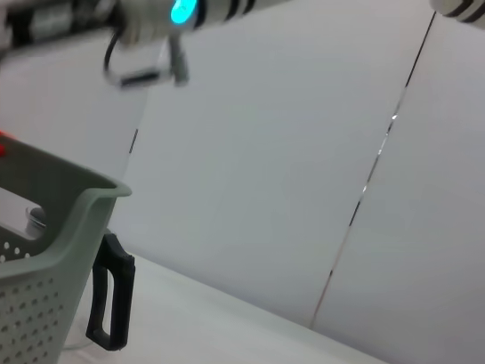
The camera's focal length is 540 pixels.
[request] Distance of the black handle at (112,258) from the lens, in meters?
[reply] 0.50 meters or so.
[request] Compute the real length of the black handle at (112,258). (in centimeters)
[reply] 11 centimeters, roughly.
